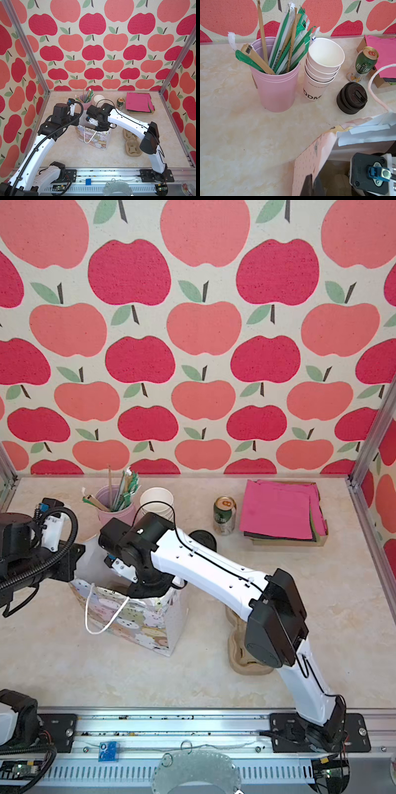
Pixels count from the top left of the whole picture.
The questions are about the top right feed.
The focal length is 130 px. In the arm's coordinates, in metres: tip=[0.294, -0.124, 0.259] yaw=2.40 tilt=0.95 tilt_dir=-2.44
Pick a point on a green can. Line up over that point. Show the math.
Green can: at (365, 64)
Where the gripper would land: (292, 180)
Error right in the image: about 0.207 m
Error up in the image: about 0.307 m
Image right, in the arm's axes = (cos(yaw), sin(yaw)) = (cos(2.40), sin(2.40)) = (-0.737, 0.675)
Image up, in the arm's axes = (-sin(yaw), cos(yaw)) = (-0.675, -0.737)
Move = error right * image right + error up * image up = 0.207 * (-0.737, 0.675) + 0.307 * (-0.675, -0.737) = (-0.360, -0.087) m
New position = tip + move = (0.294, -0.124) + (-0.360, -0.087) = (-0.066, -0.211) m
Length of the move = sqrt((-0.360)^2 + (-0.087)^2) = 0.370 m
Lined up before the move (within 0.02 m)? 0.370 >= 0.02, so no
